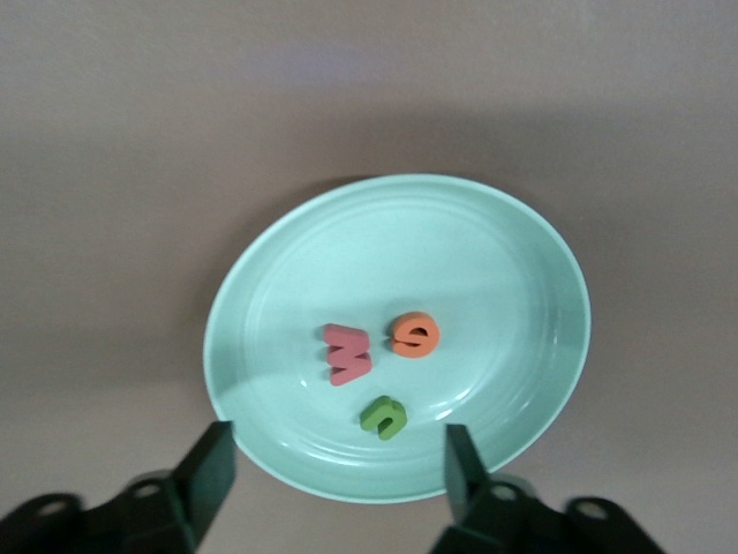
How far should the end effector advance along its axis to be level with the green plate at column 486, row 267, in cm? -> 7.6 centimetres
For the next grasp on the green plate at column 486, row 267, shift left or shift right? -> Right
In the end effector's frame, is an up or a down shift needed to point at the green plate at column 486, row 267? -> Up
